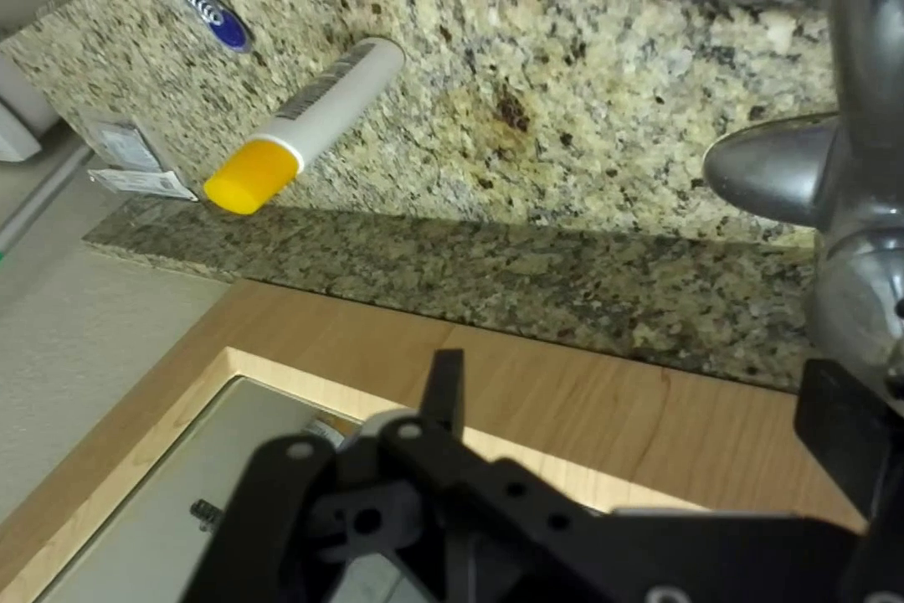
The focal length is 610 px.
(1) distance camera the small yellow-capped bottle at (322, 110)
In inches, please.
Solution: Around 11.0 inches.
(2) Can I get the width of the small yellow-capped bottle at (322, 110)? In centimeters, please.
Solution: It's about 2.8 centimeters across.
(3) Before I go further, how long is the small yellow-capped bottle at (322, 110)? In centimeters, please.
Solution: Looks like 11.7 centimeters.
